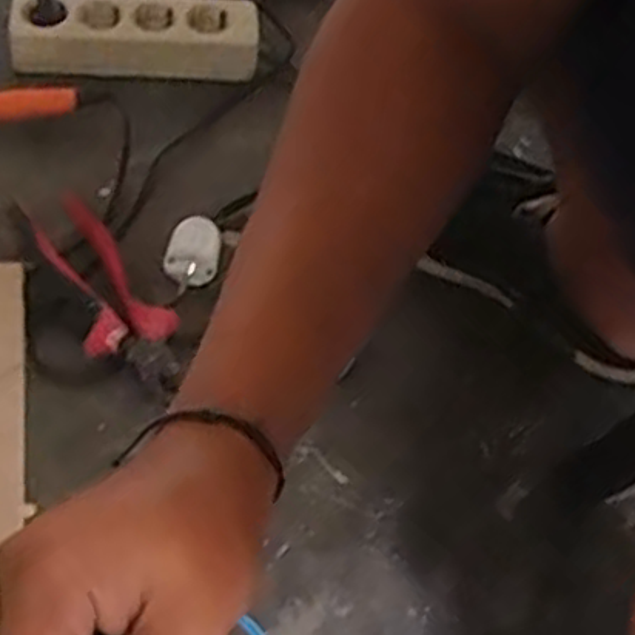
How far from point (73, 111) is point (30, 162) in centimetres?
6.0

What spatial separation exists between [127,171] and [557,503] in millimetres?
389

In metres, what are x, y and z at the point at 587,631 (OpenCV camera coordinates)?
(0.154, 0.181, 0.556)

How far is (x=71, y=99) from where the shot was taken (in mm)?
738

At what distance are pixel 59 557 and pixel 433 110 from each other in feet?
0.717

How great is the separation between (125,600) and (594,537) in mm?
401

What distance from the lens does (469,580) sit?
22.74 inches

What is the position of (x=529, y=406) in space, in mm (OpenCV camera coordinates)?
(138, 60, 645)

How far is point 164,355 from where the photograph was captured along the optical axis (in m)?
0.616

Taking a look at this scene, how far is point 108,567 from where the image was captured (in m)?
0.270

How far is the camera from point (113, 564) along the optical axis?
27.1 cm

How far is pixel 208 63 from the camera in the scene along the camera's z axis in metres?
0.776

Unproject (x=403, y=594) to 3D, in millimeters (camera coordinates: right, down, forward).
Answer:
(50, 165, 563)

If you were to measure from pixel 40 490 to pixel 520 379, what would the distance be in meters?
0.322

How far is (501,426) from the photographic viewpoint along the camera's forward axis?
637 millimetres

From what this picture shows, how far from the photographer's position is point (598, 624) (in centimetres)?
55.9

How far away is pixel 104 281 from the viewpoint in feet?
2.164

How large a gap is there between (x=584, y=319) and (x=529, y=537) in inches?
5.93
